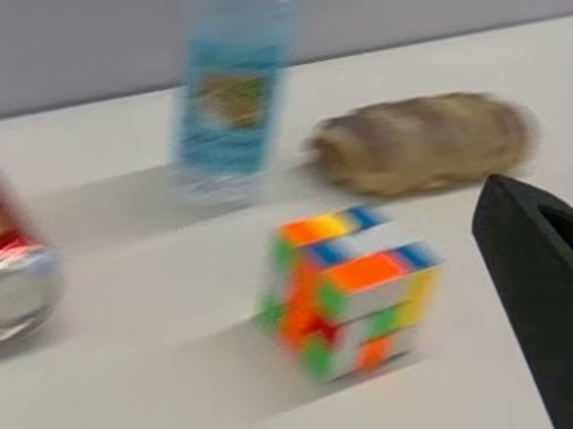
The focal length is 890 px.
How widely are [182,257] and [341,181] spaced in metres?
0.141

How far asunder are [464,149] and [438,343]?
6.37 inches

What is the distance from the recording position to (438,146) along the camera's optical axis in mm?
585

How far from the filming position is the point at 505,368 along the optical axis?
47.4 cm

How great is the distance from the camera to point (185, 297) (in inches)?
18.59

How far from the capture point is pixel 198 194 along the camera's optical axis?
21.98 inches

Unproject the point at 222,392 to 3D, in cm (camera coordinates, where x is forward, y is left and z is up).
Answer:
(41.8, 3.1, -8.4)

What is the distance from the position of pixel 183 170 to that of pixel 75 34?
142 millimetres

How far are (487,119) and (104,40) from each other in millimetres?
263

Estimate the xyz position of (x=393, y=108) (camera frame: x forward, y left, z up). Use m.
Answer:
(0.601, -0.064, 0.068)

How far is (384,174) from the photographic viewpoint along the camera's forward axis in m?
0.575

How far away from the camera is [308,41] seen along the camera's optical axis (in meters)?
0.755

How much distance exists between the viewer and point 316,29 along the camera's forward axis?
2.464 ft

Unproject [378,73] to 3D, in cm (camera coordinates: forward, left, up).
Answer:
(76.3, -7.0, 11.6)

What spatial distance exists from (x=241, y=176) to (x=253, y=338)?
128mm

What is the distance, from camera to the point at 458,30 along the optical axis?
86.0 centimetres

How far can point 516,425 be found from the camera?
438 mm
